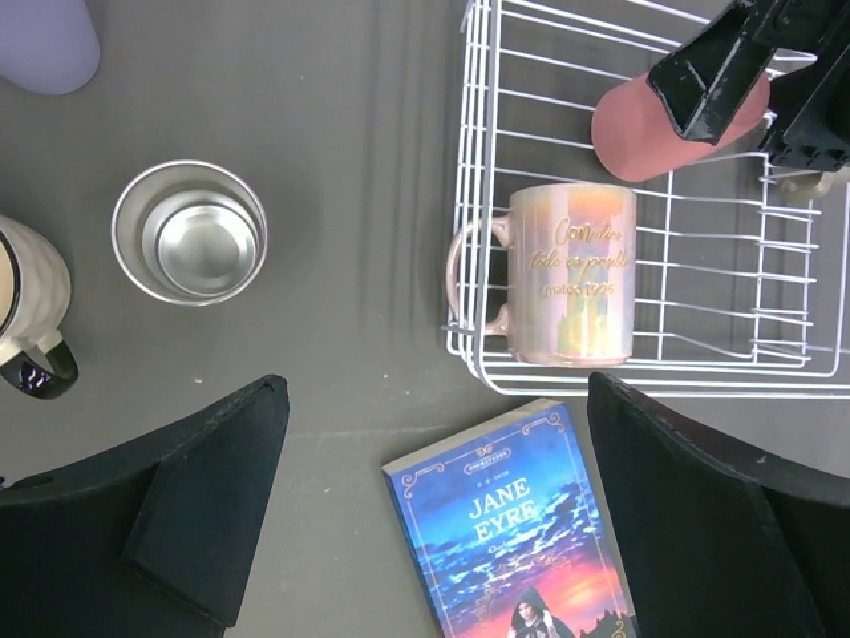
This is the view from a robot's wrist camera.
(1) Would cropping away the left half of this picture keep the pale peach pearly mug in view?
Solution: Yes.
(2) A horizontal line sweeps up the photo from the bottom edge. Which of the pale peach pearly mug or the lilac tumbler does it touch first?
Solution: The pale peach pearly mug.
(3) Which side edge, right or left, would the pale peach pearly mug leave the frame through if it took the shortest horizontal path out?
Solution: Right.
(4) Would a small rightward shift of the gripper, as seen by the wrist camera, take it toward or away from the lilac tumbler?
Solution: Away from.
(5) If the camera pans steadily, which direction, right or left, keeps the lilac tumbler in view the longest?
Solution: Left.
